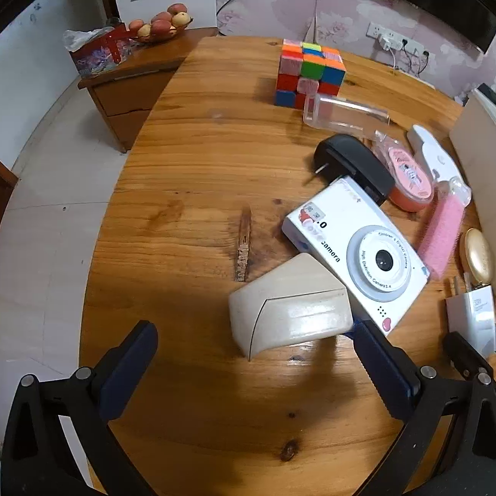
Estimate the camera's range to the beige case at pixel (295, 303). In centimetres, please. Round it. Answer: 11 cm
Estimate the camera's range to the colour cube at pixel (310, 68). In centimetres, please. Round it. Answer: 14 cm
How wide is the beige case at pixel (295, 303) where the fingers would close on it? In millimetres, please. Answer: 37 mm
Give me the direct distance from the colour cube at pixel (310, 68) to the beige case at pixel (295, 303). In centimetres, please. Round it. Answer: 18 cm
